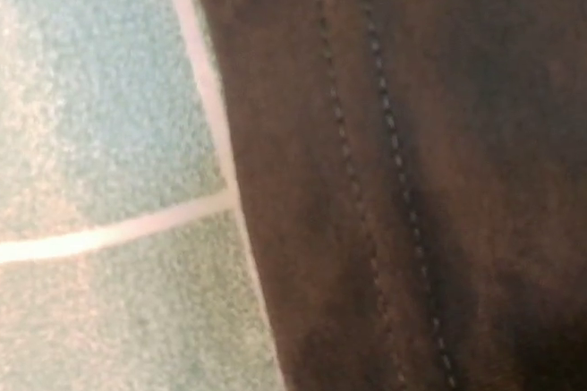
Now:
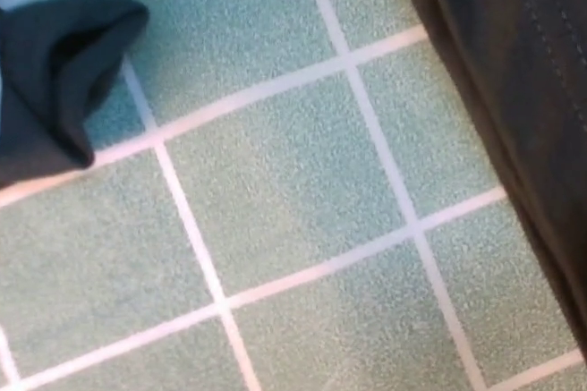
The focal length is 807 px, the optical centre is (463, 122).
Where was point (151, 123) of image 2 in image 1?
out of view
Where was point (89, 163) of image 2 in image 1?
out of view
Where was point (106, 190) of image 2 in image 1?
out of view
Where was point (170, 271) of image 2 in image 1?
out of view
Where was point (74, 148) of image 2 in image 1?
out of view
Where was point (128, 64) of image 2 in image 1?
out of view
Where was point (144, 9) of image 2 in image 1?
out of view
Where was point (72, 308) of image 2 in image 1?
out of view
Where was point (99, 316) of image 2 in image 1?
out of view
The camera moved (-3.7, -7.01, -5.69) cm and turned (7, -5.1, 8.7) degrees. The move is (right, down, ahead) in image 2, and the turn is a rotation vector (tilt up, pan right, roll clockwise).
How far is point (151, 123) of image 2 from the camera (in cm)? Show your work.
In image 1: out of view, so can't triangulate
Depth by eye ≈ 17.0 cm
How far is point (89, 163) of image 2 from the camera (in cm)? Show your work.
In image 1: out of view, so can't triangulate
Depth by eye ≈ 15.8 cm
